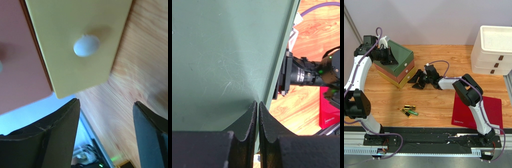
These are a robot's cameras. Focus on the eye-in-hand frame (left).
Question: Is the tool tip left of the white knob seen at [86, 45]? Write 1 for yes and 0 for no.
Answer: 0

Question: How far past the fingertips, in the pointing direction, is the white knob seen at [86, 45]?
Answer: Looking down the gripper's axis, the fingertips are behind the white knob seen at [86, 45] by 0.021 meters.

